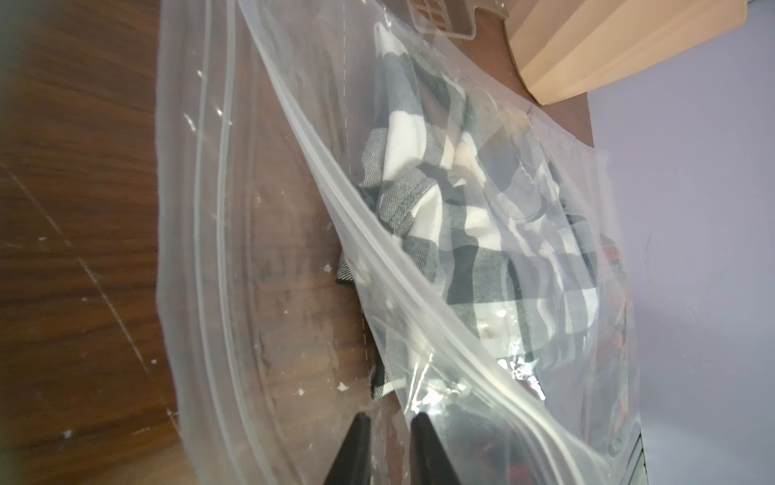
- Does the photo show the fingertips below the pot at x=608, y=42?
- Yep.
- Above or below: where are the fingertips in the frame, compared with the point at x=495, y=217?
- In the frame, the fingertips are below the point at x=495, y=217.
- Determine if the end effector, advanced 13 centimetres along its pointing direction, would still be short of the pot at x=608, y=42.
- yep
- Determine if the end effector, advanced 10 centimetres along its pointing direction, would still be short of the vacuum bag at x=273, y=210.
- nope
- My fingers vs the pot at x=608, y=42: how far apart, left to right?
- The off-center distance of the pot at x=608, y=42 from the gripper centerline is 22.3 centimetres to the right.
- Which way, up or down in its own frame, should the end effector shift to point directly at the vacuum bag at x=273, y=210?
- To aim directly at the vacuum bag at x=273, y=210, the end effector must shift, in its own frame, up.
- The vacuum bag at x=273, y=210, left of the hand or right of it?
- Aligning the TCP with the vacuum bag at x=273, y=210 requires a shift to the left.
